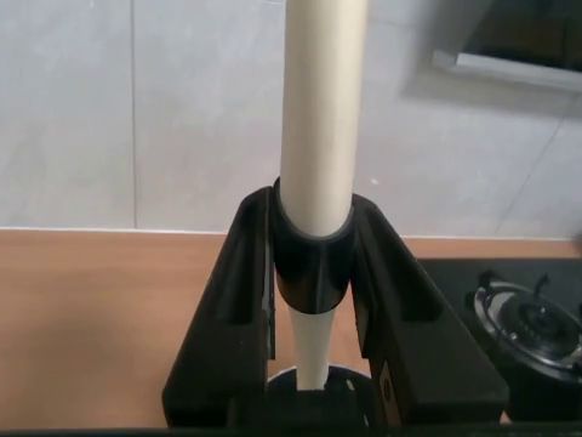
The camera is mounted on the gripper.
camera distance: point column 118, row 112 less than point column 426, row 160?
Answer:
yes
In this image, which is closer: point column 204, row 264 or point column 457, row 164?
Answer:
point column 204, row 264
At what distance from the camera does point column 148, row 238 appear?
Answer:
68.0 centimetres
